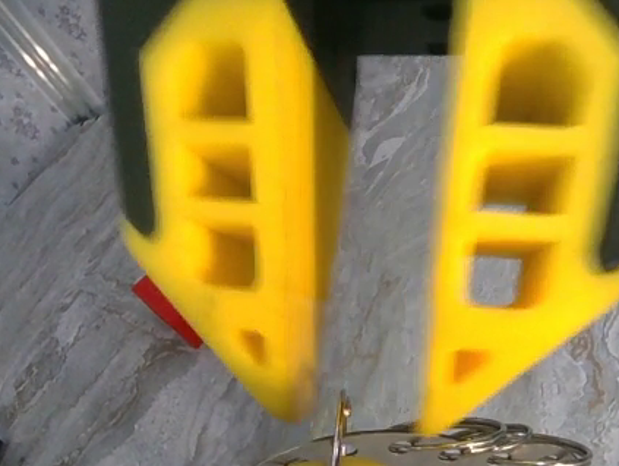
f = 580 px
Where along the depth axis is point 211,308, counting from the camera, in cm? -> Looks like 8.4cm.
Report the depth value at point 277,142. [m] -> Looks like 0.077m.
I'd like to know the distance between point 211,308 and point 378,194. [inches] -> Just about 13.3in.
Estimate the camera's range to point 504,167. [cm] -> About 7.4cm.
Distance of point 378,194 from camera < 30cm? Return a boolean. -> false
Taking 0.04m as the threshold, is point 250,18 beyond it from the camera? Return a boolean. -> true
